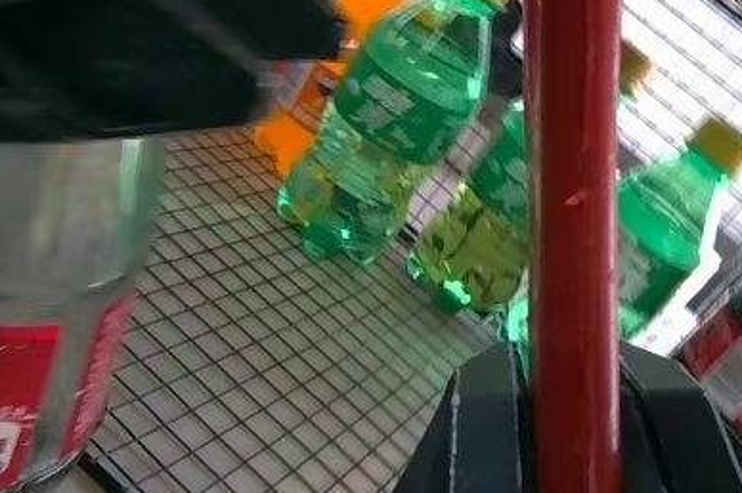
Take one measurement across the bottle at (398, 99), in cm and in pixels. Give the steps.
Real size ≈ 5.5 cm
Opposite edges: (349, 72), (457, 133)
Size in pixels = √((457 - 349)² + (133 - 72)²) = 124 px
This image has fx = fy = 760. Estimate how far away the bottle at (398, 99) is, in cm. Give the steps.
Distance from the camera = focal length × real size / size in pixels = 760 × 5.5 / 124 = 33.7 cm
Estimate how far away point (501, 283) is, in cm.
38.7
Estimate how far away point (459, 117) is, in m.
0.345
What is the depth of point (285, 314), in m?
0.318
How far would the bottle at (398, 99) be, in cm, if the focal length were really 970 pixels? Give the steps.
Distance from the camera = focal length × real size / size in pixels = 970 × 5.5 / 124 = 43.0 cm
